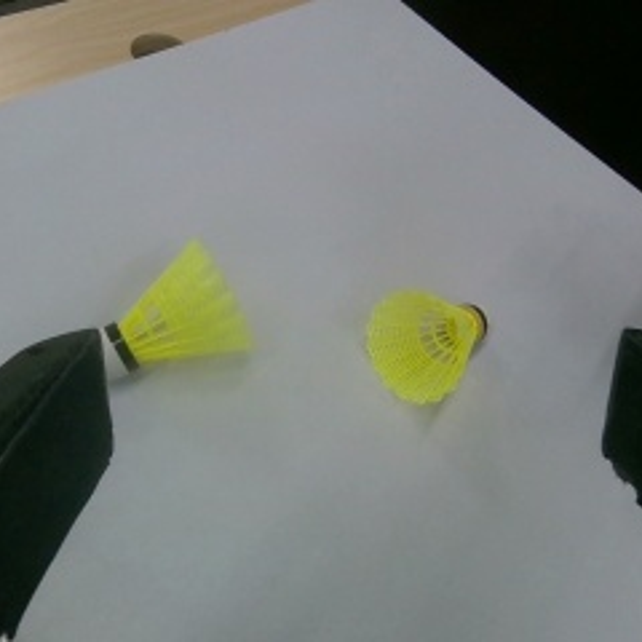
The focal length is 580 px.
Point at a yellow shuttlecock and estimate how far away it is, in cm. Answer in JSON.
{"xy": [426, 330], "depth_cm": 34.7}
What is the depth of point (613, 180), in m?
0.510
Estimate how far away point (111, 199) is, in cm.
35.6
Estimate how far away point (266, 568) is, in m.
0.275
